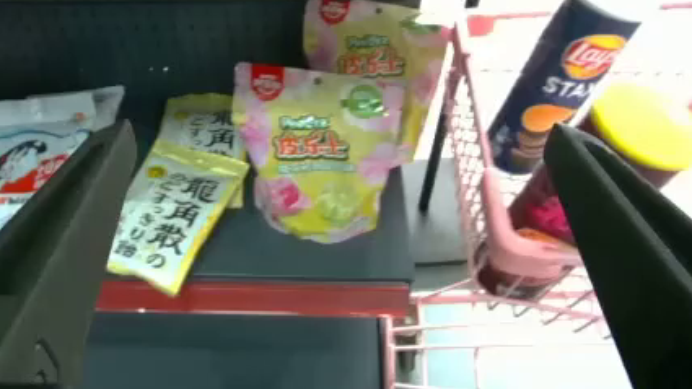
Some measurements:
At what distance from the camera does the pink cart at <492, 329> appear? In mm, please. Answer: From the lens, the pink cart at <492, 329> is about 1129 mm away.
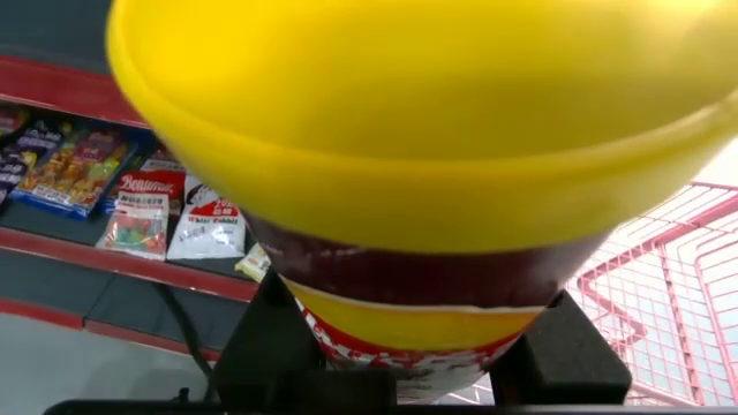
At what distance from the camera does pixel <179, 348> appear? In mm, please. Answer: From the lens, pixel <179, 348> is about 977 mm away.
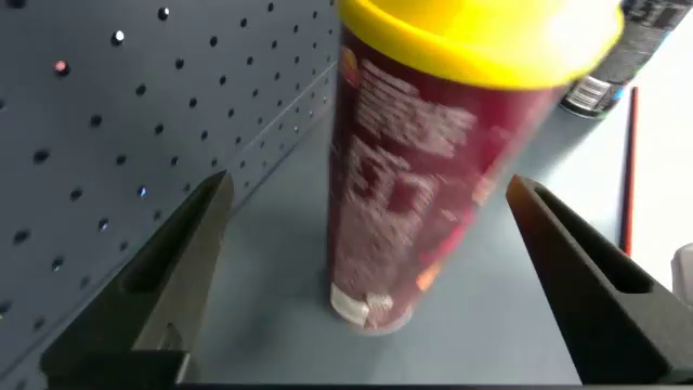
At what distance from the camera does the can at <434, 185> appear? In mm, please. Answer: From the lens, the can at <434, 185> is about 110 mm away.
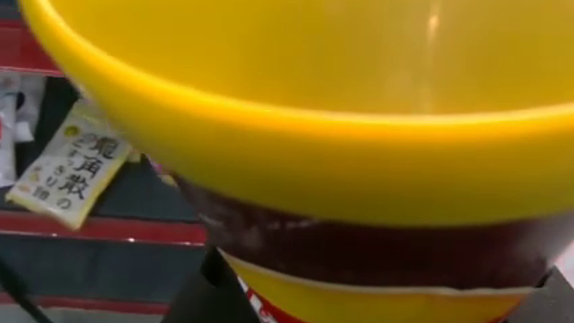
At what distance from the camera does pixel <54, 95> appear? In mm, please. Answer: From the lens, pixel <54, 95> is about 806 mm away.
